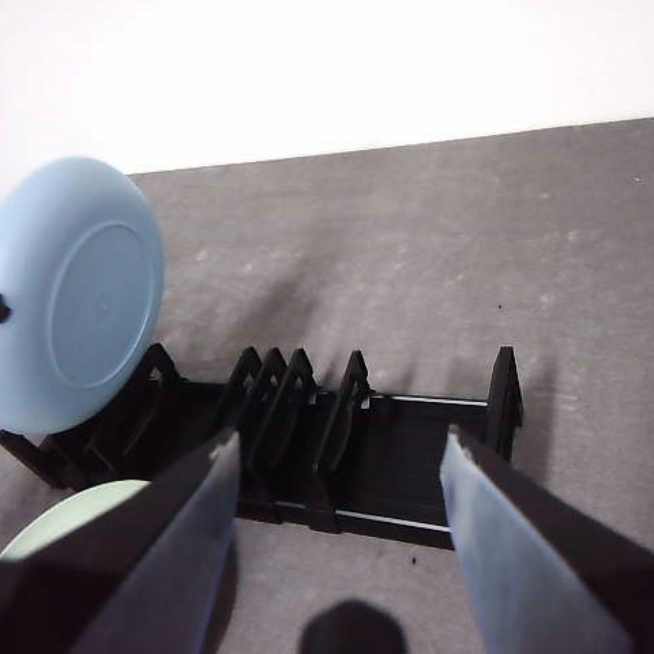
- The blue plate near (x=68, y=309), relative to the gripper: left side or right side? Tell me briefly.
- Hmm, left.
- Sideways move to line up with the rack near (x=348, y=457), please. Report lengths in cm. Tell me briefly.
- Roughly 0.4 centimetres to the right.
- In the end effector frame, what up/down move lines me up with the rack near (x=348, y=457), in cm? Tell me briefly.
- I'd say 19.2 centimetres down.
- Range to the blue plate near (x=68, y=309), in cm? Tell me briefly.
- I'd say 40.0 centimetres.
- Along the viewing direction, how far away is the rack near (x=348, y=457), in cm? Tell me briefly.
- 46.9 centimetres.
